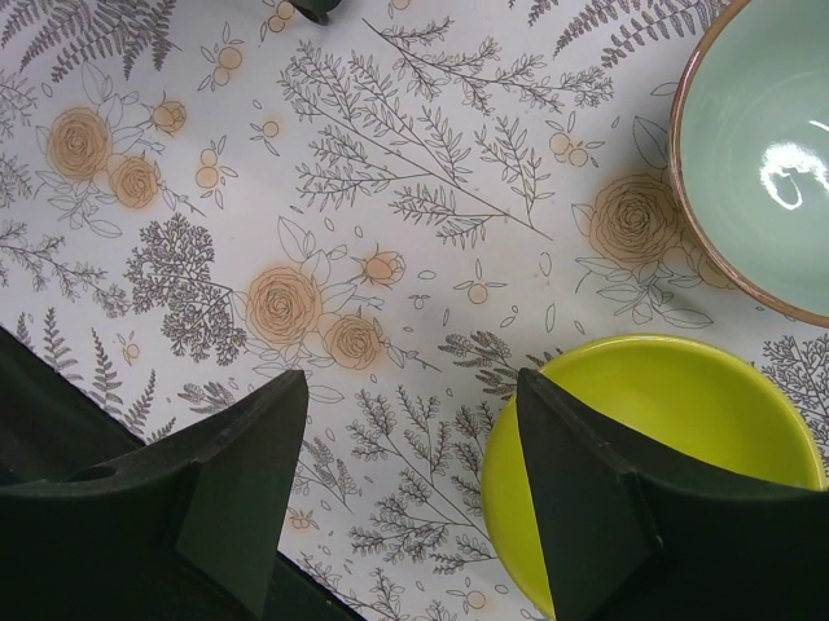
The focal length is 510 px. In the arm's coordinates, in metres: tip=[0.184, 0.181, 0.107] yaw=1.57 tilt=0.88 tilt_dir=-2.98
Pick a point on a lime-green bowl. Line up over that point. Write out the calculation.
Lime-green bowl: at (687, 393)
Going straight down, the gripper lands at: (450, 355)
Error right in the picture ≈ 0.097 m
Error up in the picture ≈ -0.012 m
Picture right, in the arm's axes = (cos(yaw), sin(yaw)) = (cos(1.57), sin(1.57)) = (0.001, 1.000)
Picture up, in the arm's axes = (-sin(yaw), cos(yaw)) = (-1.000, 0.001)
Move = error right × picture right + error up × picture up = 0.097 × (0.001, 1.000) + (-0.012) × (-1.000, 0.001) = (0.012, 0.097) m
New position = tip + move = (0.184, 0.181) + (0.012, 0.097) = (0.196, 0.278) m
Length of the move = √(0.012² + 0.097²) = 0.098 m
Already lined up (within 0.02 m)? 0.098 ≥ 0.02, so no
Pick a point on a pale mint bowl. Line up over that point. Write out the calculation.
Pale mint bowl: at (749, 123)
Going straight down, the gripper lands at: (450, 355)
Error right in the picture ≈ 0.119 m
Error up in the picture ≈ 0.094 m
Picture right, in the arm's axes = (cos(yaw), sin(yaw)) = (cos(1.57), sin(1.57)) = (0.001, 1.000)
Picture up, in the arm's axes = (-sin(yaw), cos(yaw)) = (-1.000, 0.001)
Move = error right × picture right + error up × picture up = 0.119 × (0.001, 1.000) + 0.094 × (-1.000, 0.001) = (-0.094, 0.119) m
New position = tip + move = (0.184, 0.181) + (-0.094, 0.119) = (0.090, 0.300) m
Length of the move = √((-0.094)² + 0.119²) = 0.152 m
Already lined up (within 0.02 m)? 0.152 ≥ 0.02, so no
